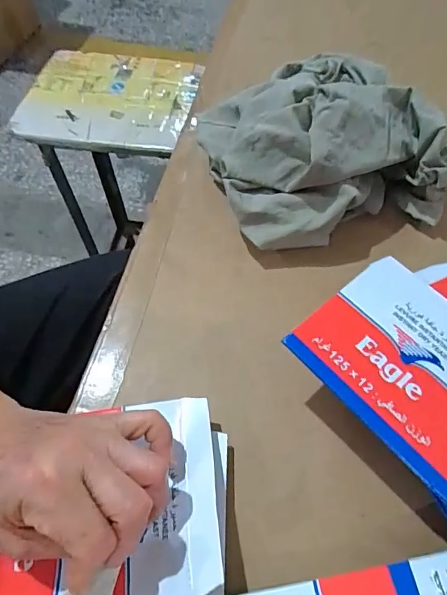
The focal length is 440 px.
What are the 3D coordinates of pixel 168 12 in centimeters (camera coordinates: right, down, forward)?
(-23.0, -120.2, 192.2)

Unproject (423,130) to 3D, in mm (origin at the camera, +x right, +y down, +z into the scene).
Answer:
(160, -133, 349)

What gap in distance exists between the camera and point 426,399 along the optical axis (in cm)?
24.6

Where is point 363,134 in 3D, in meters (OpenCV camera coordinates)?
(0.107, -0.123, 0.334)

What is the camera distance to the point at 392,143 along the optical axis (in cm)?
35.5

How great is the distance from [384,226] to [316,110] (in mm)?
119

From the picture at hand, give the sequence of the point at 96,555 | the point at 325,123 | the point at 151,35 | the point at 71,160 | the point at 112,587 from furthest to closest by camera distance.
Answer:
the point at 151,35 > the point at 71,160 > the point at 325,123 > the point at 112,587 > the point at 96,555

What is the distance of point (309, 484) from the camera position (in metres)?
0.271

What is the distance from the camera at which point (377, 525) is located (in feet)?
0.832

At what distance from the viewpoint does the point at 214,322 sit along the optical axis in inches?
13.34

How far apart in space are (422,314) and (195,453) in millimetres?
169

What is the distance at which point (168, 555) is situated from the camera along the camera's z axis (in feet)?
0.744

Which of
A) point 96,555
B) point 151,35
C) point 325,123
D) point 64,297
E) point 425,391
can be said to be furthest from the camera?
point 151,35

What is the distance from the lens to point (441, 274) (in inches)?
11.94

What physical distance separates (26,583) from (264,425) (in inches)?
6.31

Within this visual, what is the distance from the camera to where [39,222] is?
132.3 cm

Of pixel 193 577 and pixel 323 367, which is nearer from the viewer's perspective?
pixel 193 577

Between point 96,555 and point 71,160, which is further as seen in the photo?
point 71,160

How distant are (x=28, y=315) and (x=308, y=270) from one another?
25.3 centimetres

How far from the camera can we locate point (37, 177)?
1.435 meters

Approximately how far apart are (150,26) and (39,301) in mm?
1957

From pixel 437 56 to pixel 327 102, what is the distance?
0.523 metres

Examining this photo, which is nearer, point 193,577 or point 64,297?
point 193,577
